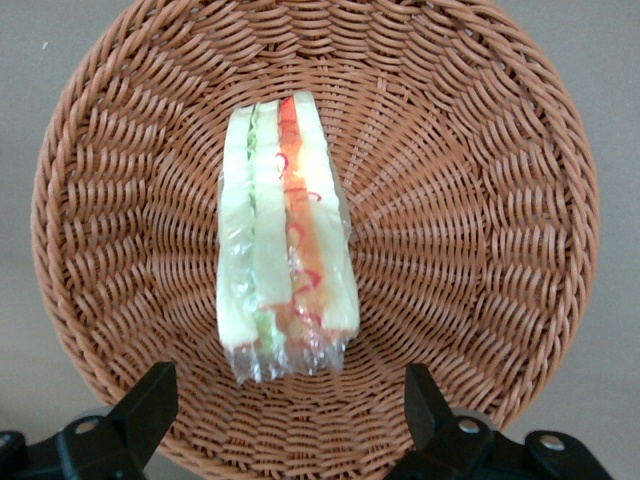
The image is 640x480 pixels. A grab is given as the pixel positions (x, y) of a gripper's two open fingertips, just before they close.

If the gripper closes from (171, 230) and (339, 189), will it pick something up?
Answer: No

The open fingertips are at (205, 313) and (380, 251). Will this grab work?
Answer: Yes

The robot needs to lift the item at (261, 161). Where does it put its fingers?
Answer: [[181, 272], [392, 233]]

